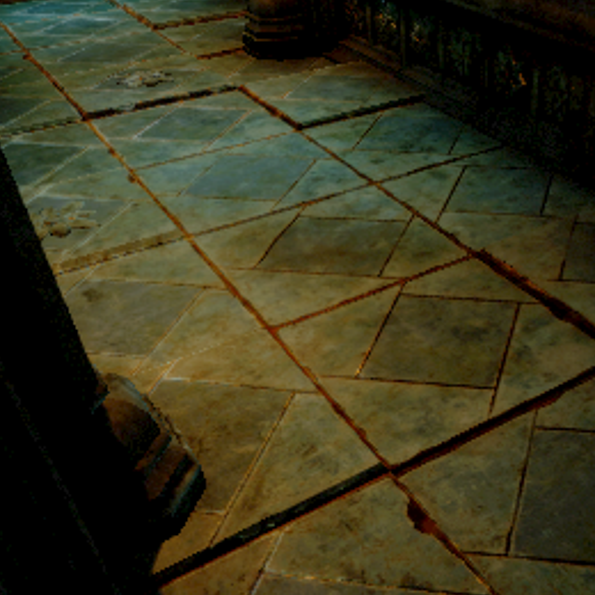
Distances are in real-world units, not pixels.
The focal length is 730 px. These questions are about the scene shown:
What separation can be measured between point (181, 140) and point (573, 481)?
131 inches

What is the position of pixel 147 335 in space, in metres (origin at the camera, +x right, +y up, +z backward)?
(-0.54, -0.17, -3.04)

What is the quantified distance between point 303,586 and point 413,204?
2242 mm

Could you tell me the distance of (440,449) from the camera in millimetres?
2289

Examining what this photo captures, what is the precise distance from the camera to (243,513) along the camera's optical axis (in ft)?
7.03

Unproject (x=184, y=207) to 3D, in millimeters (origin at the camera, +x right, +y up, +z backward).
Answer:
(-518, 425, -3956)

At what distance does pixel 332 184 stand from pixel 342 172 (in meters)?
0.15

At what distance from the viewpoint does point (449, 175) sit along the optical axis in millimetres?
3963

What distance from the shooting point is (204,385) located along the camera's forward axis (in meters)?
2.67

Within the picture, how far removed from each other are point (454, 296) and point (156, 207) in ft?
5.33

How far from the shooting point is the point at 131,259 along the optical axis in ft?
11.7

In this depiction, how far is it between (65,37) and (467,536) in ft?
19.6

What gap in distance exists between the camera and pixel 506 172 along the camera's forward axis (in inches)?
154

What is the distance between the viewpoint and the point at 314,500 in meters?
2.16

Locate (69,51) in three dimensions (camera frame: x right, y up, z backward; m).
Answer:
(-1.65, 1.84, -6.47)

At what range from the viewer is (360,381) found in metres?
2.62

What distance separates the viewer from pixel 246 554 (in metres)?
2.06
